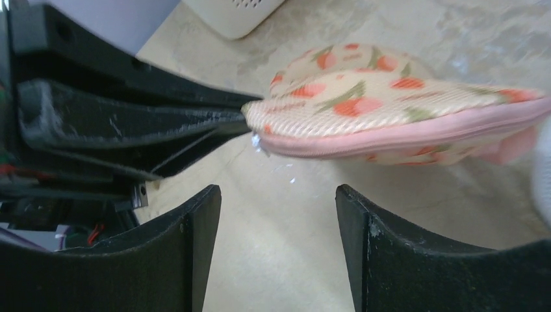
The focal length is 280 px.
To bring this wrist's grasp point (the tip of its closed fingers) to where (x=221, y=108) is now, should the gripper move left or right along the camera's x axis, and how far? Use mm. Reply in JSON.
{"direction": "left", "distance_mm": 32}

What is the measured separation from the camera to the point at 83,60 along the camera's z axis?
110 millimetres

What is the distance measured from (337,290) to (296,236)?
0.243 feet

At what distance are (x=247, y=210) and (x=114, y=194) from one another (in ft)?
0.760

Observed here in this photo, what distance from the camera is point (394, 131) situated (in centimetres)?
11.0

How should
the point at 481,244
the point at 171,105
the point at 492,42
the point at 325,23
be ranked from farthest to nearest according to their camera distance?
the point at 325,23, the point at 492,42, the point at 481,244, the point at 171,105

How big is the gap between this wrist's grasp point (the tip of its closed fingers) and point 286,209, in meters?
0.209

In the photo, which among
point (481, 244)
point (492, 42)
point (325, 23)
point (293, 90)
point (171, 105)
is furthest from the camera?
point (325, 23)

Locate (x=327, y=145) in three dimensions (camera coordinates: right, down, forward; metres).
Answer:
(0.020, -0.006, 0.120)

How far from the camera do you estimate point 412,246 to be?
0.069m

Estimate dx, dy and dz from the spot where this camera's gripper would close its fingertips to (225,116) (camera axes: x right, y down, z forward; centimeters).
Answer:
(-2.9, -4.0, 0.8)

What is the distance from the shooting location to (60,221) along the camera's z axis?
435 millimetres

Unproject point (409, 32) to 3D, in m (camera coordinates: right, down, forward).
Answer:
(0.162, -0.160, 0.351)

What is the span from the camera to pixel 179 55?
0.537 meters

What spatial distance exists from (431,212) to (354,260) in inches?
8.29

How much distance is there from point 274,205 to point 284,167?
0.052m

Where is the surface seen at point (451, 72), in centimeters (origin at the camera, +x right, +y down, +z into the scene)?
(19.4, -9.9, 31.6)

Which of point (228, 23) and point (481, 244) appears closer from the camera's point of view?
point (481, 244)

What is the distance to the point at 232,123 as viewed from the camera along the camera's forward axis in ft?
0.530

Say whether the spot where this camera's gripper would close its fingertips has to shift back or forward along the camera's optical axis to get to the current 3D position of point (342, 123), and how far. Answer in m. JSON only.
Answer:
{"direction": "back", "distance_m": 0.029}

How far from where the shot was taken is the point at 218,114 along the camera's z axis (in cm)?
15.5

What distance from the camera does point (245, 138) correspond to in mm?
412

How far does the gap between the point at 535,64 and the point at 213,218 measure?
35.1 centimetres

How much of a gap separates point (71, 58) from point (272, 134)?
86 mm

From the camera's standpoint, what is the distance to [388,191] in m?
0.308

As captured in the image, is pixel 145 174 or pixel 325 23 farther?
pixel 325 23

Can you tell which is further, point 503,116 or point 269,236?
point 269,236
